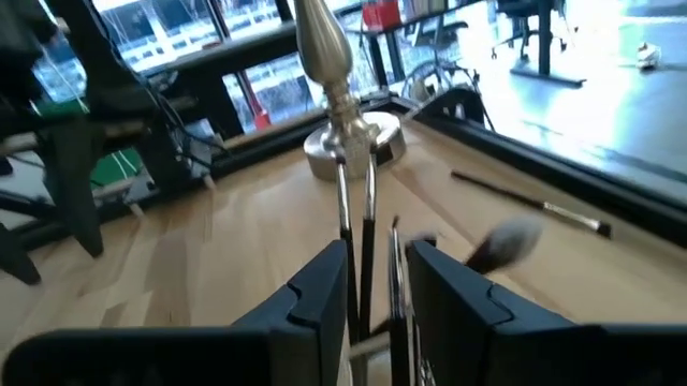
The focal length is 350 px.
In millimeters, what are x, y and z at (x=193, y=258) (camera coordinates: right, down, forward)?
(-159, 67, 354)

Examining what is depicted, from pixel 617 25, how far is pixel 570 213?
426.3 centimetres

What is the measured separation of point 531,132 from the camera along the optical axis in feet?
7.225

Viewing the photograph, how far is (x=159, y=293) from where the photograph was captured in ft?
1.047

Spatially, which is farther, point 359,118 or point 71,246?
point 71,246

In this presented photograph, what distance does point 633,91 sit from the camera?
90.17 inches

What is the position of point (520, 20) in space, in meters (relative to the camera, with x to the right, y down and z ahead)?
(1.693, -1.717, 3.429)

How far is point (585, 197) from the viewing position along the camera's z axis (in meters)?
0.270

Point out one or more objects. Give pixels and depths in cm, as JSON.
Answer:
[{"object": "fluffy-headed brush", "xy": [513, 241], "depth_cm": 10.0}]

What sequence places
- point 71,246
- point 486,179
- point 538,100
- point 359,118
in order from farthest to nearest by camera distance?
1. point 538,100
2. point 71,246
3. point 359,118
4. point 486,179

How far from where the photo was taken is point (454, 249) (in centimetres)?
26.5

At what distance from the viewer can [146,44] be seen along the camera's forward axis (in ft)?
9.412

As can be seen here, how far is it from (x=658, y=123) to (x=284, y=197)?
2330 millimetres

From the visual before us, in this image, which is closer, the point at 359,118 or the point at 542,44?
the point at 359,118

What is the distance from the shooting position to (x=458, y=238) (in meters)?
0.274

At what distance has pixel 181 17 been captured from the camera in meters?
2.915

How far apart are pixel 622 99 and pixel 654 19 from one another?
5.542 ft

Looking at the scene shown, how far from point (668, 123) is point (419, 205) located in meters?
2.285
